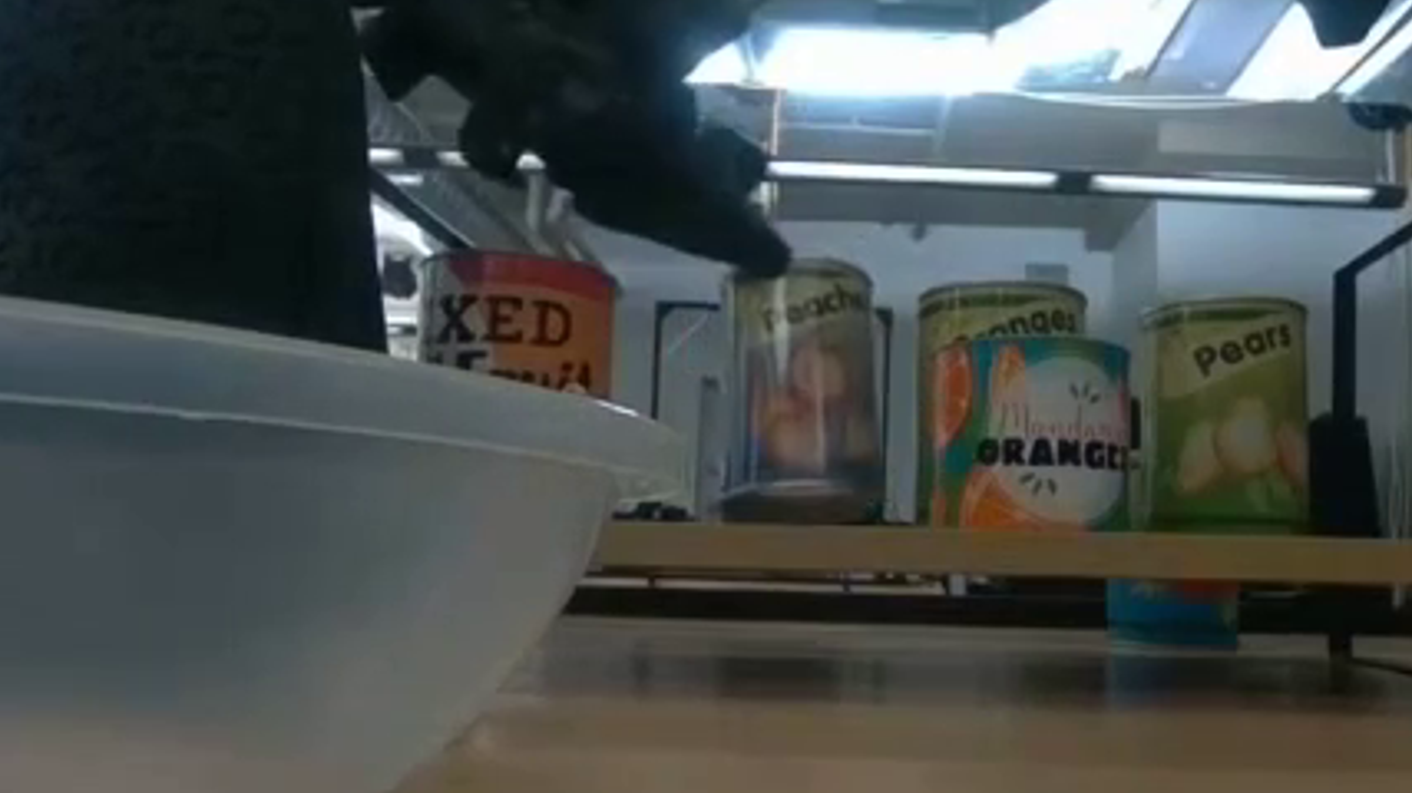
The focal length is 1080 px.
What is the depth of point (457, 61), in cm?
46.2
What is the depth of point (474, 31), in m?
0.456
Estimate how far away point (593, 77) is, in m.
0.443
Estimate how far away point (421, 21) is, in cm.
46.6
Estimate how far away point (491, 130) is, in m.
0.378
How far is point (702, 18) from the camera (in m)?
0.450
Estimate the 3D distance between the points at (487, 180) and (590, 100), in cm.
7.7
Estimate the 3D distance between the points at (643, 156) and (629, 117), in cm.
1.6
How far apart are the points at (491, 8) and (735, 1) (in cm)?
10.5
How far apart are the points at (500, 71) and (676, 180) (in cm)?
8.6
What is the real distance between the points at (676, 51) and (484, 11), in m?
0.082
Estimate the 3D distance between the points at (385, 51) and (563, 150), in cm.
12.0
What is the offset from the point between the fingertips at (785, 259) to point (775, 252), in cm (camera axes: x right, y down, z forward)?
-0.4, -0.2, -0.4
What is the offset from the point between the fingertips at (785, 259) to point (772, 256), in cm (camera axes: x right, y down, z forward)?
-0.5, -0.1, -0.4
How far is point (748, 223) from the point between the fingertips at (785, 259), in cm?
2.1
